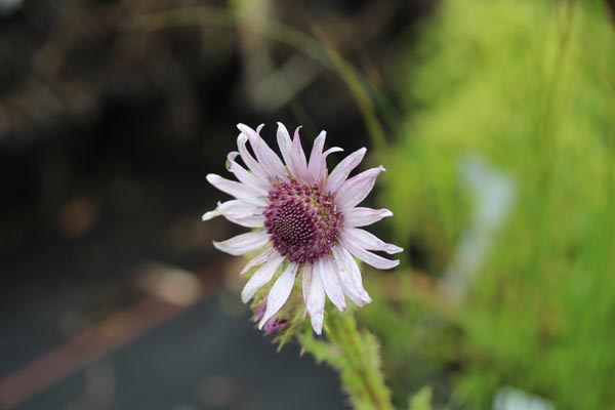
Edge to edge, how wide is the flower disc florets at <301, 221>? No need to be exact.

3 centimeters

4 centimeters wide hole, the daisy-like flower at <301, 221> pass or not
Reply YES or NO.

NO

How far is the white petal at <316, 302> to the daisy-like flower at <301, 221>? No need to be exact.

4 centimeters

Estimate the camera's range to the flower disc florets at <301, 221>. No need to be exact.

35 centimeters

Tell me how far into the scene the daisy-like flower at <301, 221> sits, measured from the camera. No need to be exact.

35 centimeters

